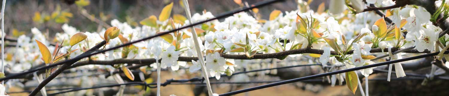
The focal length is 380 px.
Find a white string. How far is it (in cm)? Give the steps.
Position in the image: (389, 65)
Opposite edges: (388, 80), (390, 46)
Apparent size = sqrt((390 - 388)^2 + (80 - 46)^2) = 34 px
Physical size: about 6.5 cm
Depth = focal length * physical size / apparent size = 380 * 6.5 / 34 = 72.6 cm
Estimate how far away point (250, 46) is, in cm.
81.1
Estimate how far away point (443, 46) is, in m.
0.684
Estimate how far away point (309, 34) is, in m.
0.761
